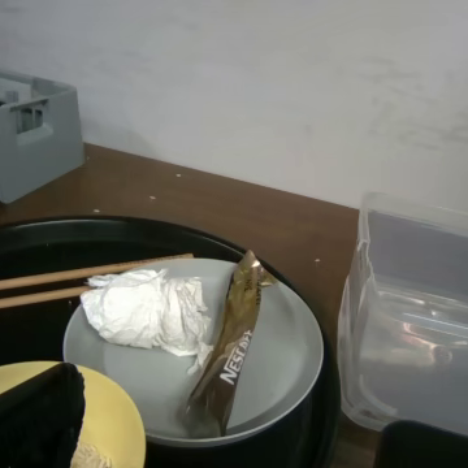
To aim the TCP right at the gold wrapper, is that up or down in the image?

down

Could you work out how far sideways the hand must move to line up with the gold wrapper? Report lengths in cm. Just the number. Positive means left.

4.8

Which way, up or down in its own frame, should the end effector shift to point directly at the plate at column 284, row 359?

down

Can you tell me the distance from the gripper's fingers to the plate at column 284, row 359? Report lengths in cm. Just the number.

24.0

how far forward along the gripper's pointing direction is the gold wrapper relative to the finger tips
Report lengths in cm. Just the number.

13.0

